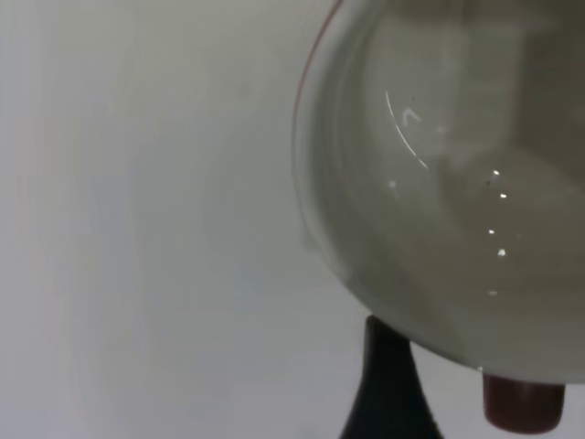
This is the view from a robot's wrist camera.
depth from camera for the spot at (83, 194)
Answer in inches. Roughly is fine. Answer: 9
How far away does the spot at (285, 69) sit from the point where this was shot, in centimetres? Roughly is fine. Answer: 18
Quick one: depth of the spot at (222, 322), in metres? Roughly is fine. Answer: 0.24
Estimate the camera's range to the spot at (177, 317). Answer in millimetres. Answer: 241
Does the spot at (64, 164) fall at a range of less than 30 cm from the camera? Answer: yes
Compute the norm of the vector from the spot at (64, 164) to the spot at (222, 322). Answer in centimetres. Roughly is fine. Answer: 9
